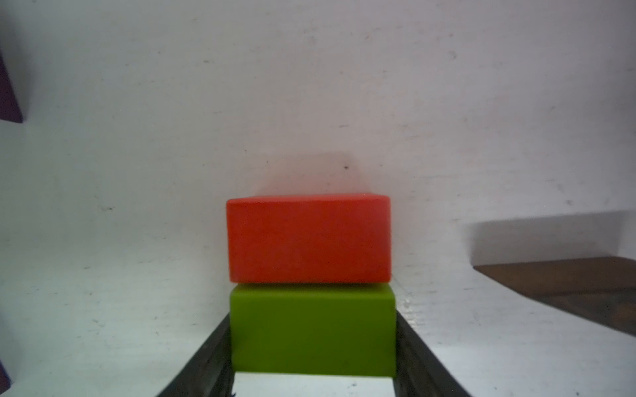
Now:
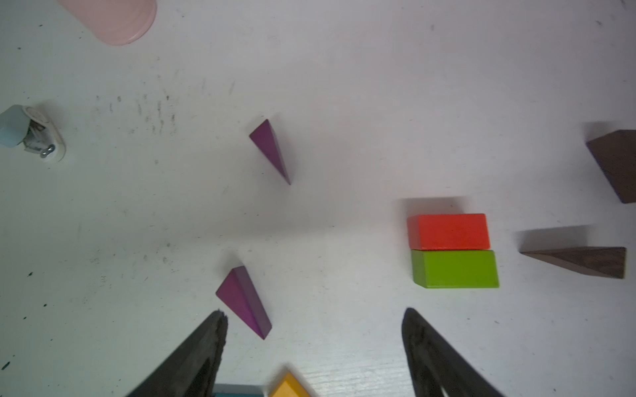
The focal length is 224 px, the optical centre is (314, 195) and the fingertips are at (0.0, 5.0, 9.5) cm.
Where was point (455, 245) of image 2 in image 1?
[308, 271]
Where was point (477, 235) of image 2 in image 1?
[363, 247]
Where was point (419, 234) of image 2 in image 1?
[230, 247]
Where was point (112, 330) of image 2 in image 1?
out of view
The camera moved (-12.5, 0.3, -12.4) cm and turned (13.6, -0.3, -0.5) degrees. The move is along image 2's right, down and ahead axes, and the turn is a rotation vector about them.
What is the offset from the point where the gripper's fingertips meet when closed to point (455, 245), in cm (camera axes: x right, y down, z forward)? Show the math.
In image 1: (308, 271)
Lens distortion: small
Without the rotation = (308, 271) rotated by (-13.6, 0.3, 0.5) degrees = (308, 337)
Parallax in x = 308 − 455 = -147 px
Pixels from centre = 308 − 314 = -6 px
Depth = (focal length × move right − pixels from centre × move ahead) ÷ parallax = (224 × (-12.5) − (-6) × (-12.4)) ÷ (-147) = (-2800 − 74.4) ÷ (-147) = -2874.4 ÷ (-147) = 19.6 cm
Right of the camera ≈ 12.4 cm
Down from the camera ≈ 4.1 cm
From the fingertips = (right, down, depth) − fingertips = (12.4, 4.1, 19.6) − (0.0, 5.0, 9.5) = (12.4, -0.9, 10.1) cm
Would closing now pinch that exact spot? no
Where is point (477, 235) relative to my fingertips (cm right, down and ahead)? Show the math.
In image 1: (363, 247)
Lens distortion: small
Without the rotation = (363, 247) rotated by (-13.6, 0.3, 0.5) degrees = (368, 308)
Parallax in x = 368 − 477 = -109 px
Pixels from centre = 368 − 314 = 54 px
Depth = (focal length × move right − pixels from centre × move ahead) ÷ parallax = (224 × (-12.5) − 54 × (-12.4)) ÷ (-109) = (-2800 − (-669.6)) ÷ (-109) = -2130.4 ÷ (-109) = 19.5 cm
Right of the camera ≈ 14.2 cm
Down from the camera ≈ 3.2 cm
From the fingertips = (right, down, depth) − fingertips = (14.2, 3.2, 19.5) − (0.0, 5.0, 9.5) = (14.2, -1.8, 10.0) cm
Would closing now pinch that exact spot? no
